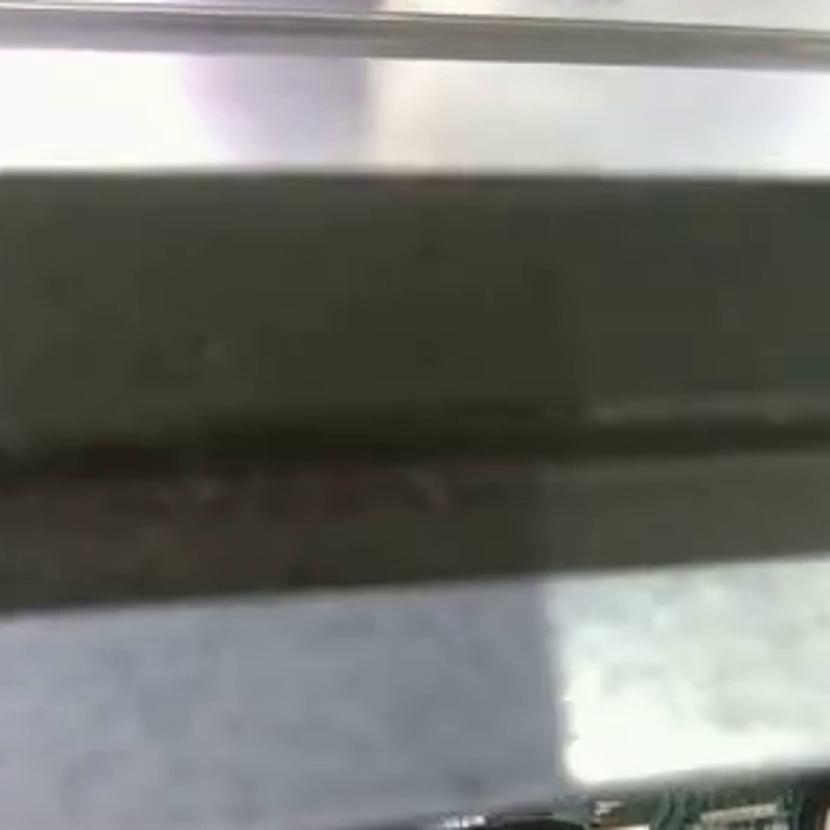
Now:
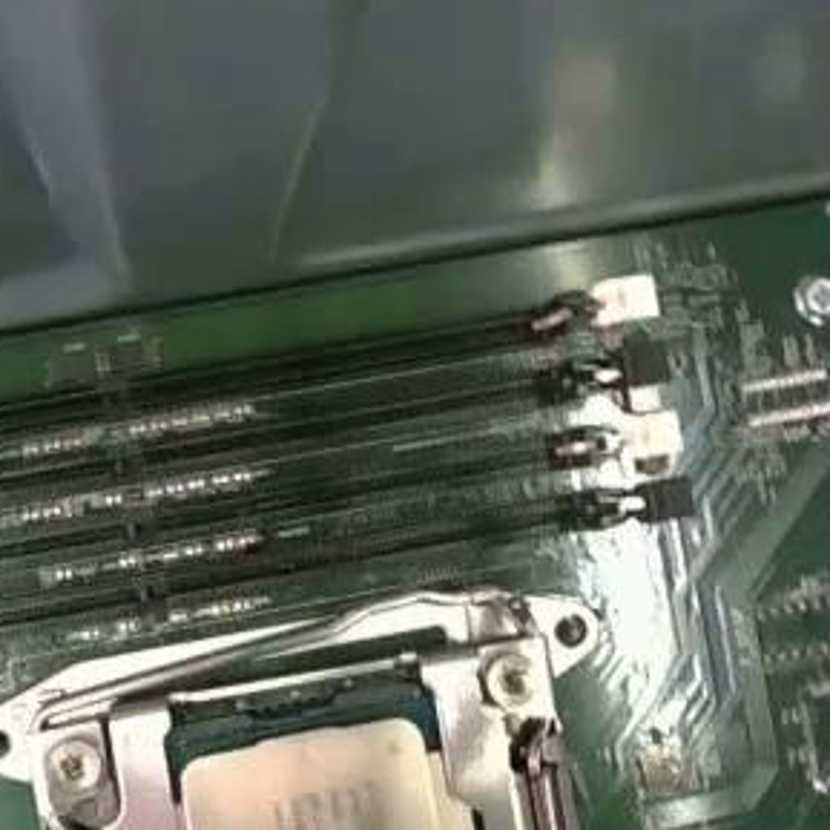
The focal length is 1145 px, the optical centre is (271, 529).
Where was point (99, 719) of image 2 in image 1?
out of view
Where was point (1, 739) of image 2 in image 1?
out of view
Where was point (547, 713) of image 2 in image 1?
out of view
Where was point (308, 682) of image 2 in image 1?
out of view
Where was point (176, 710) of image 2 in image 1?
out of view
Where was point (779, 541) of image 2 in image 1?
out of view
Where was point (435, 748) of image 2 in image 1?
out of view
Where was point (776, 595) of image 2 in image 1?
out of view
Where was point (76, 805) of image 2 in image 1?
out of view
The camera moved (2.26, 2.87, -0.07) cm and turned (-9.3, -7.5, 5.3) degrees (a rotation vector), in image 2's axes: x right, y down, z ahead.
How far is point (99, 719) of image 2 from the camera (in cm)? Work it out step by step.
Same point in image 1: out of view, so can't triangulate
Depth by eye ≈ 17.8 cm
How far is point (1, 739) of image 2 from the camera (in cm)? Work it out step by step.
Same point in image 1: out of view, so can't triangulate
Depth by eye ≈ 18.1 cm
